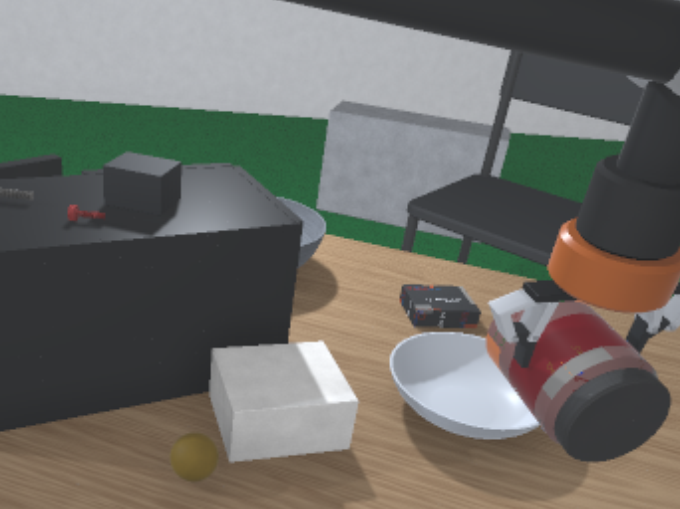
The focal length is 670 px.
Prompt: Quick one: depth of the bowl located at (458,386)? Answer in a sentence.
Response: I'd say 75.7 cm.

Prompt: Quick one: depth of the spot at (478,20)? Answer in a sentence.
Response: I'd say 34.0 cm.

Prompt: Quick one: depth of the spot at (313,283)? Answer in a sentence.
Response: I'd say 94.1 cm.

Prompt: Quick one: depth of the spot at (478,177)? Answer in a sentence.
Response: I'd say 197.2 cm.

Prompt: Quick one: depth of the spot at (539,239)? Answer in a sentence.
Response: I'd say 160.4 cm.

Prompt: Quick one: depth of the spot at (181,291)? Answer in a sentence.
Response: I'd say 61.5 cm.

